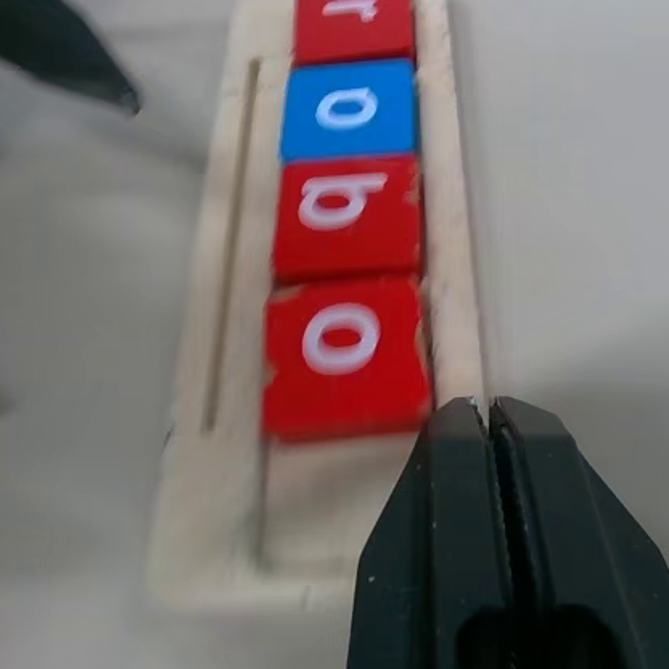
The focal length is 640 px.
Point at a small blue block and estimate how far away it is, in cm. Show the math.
Position in the image: (343, 108)
Edge pixels: (285, 115), (415, 104)
Span in pixels = √((415 - 285)² + (115 - 104)²) = 130 px
True span ≈ 3.1 cm
Distance from the camera = focal length × true span / span in pixels = 640 × 3.1 / 130 = 15.3 cm
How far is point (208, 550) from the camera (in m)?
0.110
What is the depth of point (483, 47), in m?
0.167
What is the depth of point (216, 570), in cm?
10.9
